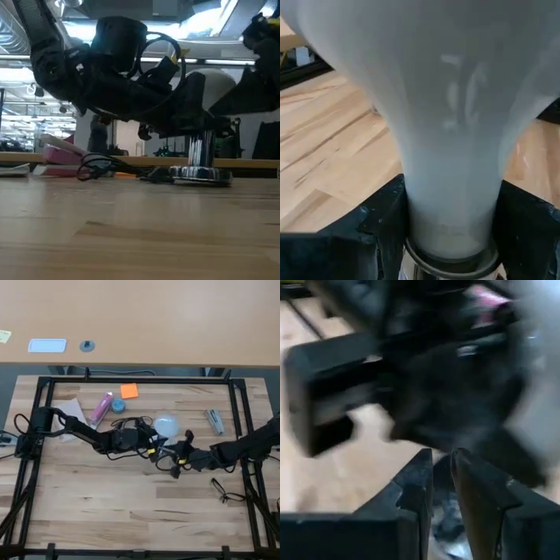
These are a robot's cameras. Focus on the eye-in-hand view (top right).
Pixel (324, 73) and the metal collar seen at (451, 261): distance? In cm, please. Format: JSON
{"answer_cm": 42.5}
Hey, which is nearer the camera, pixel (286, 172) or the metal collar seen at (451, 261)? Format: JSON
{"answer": "metal collar seen at (451, 261)"}
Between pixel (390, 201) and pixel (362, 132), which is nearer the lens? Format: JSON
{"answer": "pixel (390, 201)"}
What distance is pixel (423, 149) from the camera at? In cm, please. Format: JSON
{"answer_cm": 7.1}
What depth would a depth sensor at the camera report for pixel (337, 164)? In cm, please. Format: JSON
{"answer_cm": 24.2}
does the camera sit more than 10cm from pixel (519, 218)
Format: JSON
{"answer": false}
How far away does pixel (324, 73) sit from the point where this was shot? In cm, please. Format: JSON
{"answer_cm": 43.8}
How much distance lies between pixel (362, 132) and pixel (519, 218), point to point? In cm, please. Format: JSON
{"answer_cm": 24.6}
